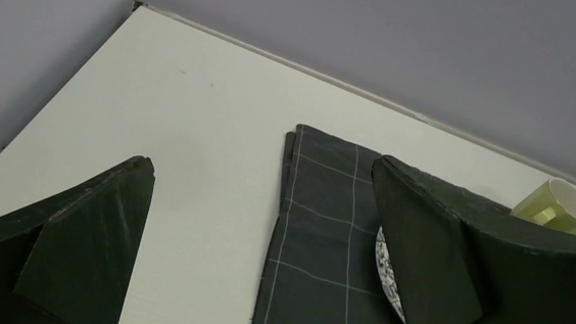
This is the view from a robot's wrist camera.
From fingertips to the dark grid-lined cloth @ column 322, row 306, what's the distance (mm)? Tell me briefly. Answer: 368mm, roughly.
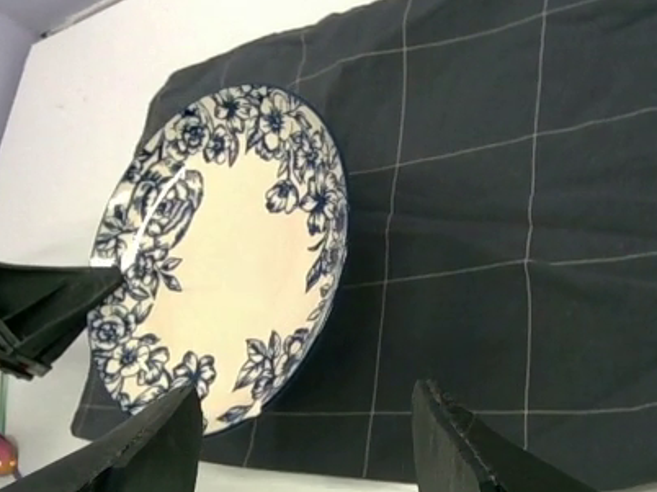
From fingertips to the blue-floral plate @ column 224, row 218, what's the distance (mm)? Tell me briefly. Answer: 268mm, roughly.
